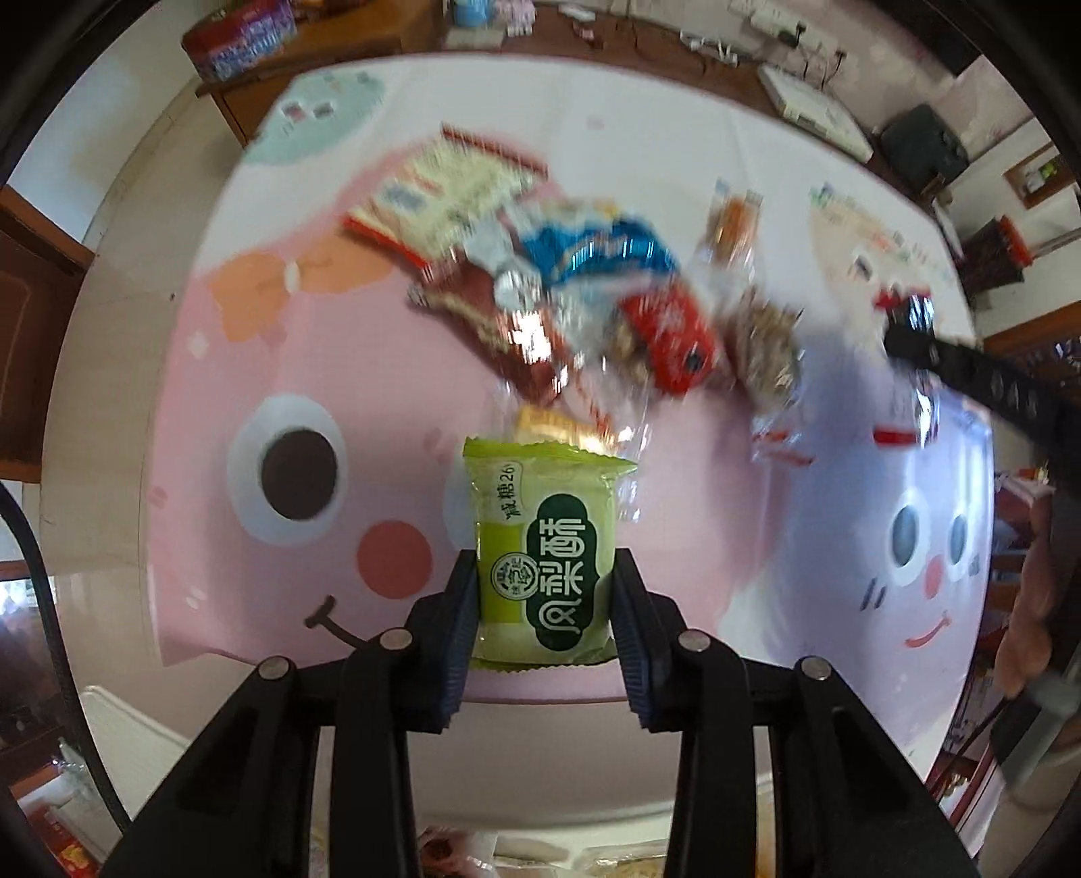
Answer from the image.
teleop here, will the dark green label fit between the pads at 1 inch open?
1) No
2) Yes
2

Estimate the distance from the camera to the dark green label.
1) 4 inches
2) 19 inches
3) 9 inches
1

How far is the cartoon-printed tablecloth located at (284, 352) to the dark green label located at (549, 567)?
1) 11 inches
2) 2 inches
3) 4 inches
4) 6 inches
4

